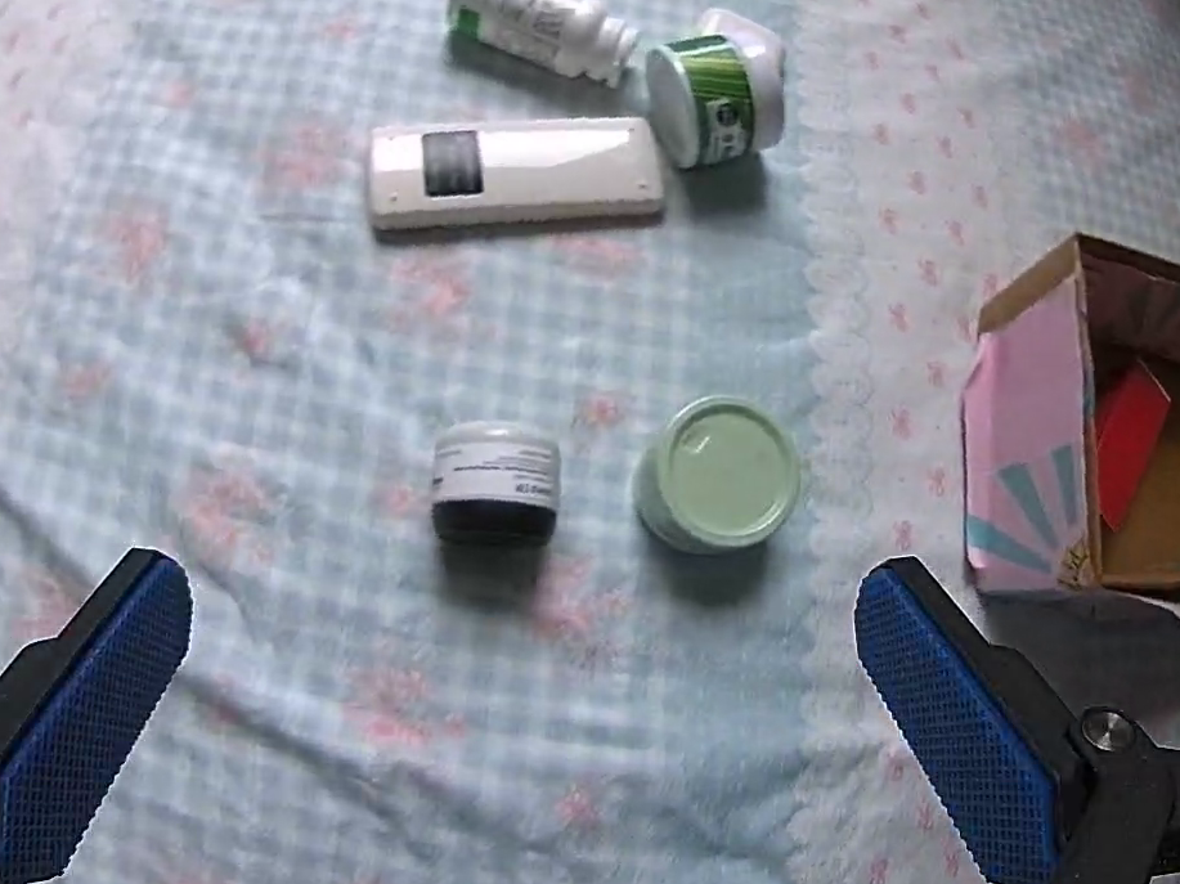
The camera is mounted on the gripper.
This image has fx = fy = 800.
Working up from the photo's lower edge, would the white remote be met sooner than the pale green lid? no
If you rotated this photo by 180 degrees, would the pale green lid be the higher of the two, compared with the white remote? yes
